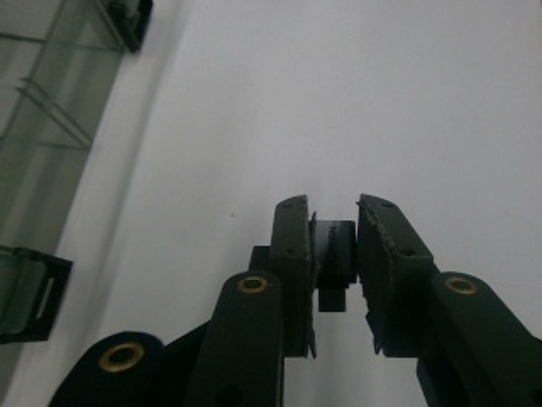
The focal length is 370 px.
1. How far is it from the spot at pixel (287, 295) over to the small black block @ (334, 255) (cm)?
About 2.0cm.
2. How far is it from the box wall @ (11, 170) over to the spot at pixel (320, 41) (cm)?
About 13.1cm.
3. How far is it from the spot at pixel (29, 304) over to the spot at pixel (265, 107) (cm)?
About 10.9cm.
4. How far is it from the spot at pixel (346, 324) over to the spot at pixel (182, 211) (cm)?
About 7.6cm.
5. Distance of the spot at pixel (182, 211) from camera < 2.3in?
no
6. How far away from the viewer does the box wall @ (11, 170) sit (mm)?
That's 112mm.
